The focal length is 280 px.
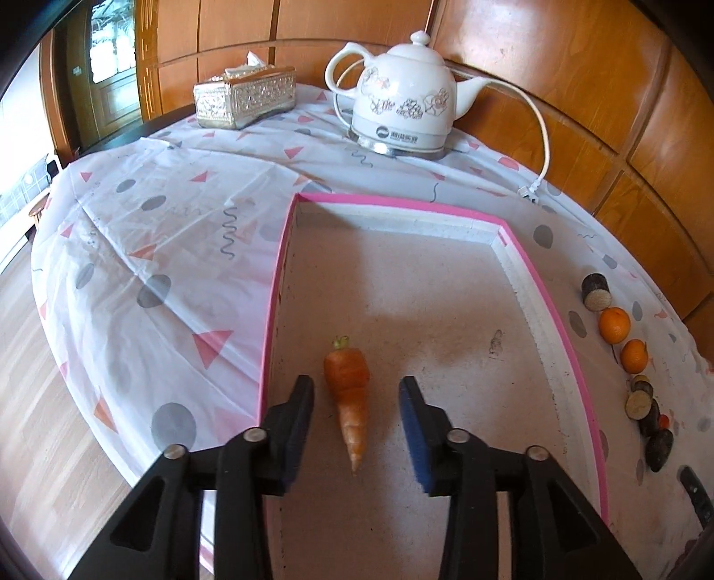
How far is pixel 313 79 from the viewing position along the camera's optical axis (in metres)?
0.44

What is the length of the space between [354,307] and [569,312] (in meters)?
0.21

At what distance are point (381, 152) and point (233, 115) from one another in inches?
10.05

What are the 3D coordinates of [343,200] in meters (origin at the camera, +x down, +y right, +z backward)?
(-0.085, -0.009, -0.200)

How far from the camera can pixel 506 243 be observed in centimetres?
21.1

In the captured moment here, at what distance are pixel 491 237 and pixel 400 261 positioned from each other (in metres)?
0.10

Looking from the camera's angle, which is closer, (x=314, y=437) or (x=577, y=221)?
(x=314, y=437)

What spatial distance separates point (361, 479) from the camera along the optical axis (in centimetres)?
11.3

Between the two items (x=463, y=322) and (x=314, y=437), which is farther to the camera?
(x=463, y=322)

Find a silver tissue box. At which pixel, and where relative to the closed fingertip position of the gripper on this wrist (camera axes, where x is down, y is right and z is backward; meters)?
(246, 101), offset (-0.381, -0.179, -0.198)

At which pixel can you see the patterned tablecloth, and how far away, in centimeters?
[147, 250], 18.0 centimeters

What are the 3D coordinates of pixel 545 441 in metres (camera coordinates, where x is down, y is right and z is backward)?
(0.085, 0.124, -0.132)

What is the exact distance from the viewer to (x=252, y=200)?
0.756 ft

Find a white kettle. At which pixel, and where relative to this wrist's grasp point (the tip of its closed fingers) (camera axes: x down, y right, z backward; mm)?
[402, 116], offset (-283, 61, -153)

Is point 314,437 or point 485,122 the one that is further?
point 485,122

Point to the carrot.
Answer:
(349, 393)

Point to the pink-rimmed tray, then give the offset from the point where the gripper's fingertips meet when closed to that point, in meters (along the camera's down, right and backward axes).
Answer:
(551,321), offset (-0.027, 0.142, -0.030)

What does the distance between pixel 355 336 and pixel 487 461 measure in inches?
4.25

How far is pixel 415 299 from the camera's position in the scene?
18.2cm

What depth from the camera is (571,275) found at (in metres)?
0.24

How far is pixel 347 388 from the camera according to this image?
4.80 inches

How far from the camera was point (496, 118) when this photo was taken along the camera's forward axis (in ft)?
1.09
